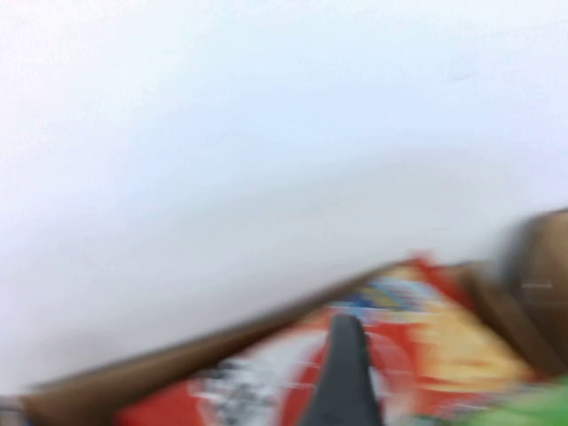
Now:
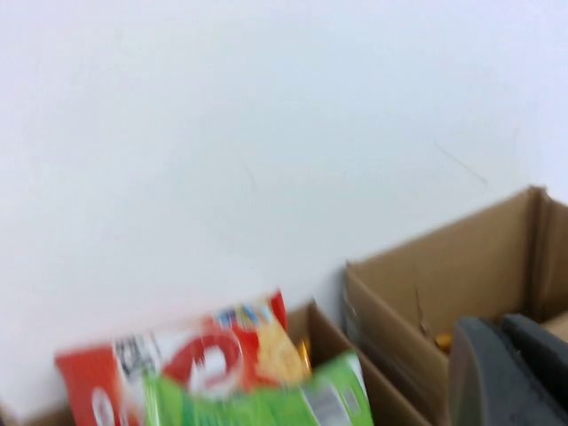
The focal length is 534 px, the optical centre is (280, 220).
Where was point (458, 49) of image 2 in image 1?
out of view
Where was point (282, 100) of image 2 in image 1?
out of view
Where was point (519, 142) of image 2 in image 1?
out of view
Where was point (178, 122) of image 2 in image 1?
out of view
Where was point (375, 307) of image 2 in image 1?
out of view
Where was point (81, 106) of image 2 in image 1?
out of view
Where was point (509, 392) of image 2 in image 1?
on the gripper
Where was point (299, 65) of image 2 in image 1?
out of view
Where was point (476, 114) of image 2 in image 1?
out of view
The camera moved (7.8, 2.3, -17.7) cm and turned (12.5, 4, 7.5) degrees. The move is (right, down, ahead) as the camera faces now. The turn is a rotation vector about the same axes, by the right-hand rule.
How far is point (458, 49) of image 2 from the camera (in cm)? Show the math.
In image 1: out of view, so can't triangulate
Estimated depth ≈ 53.3 cm
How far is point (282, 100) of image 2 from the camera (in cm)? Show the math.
In image 1: out of view, so can't triangulate
Estimated depth ≈ 46.0 cm
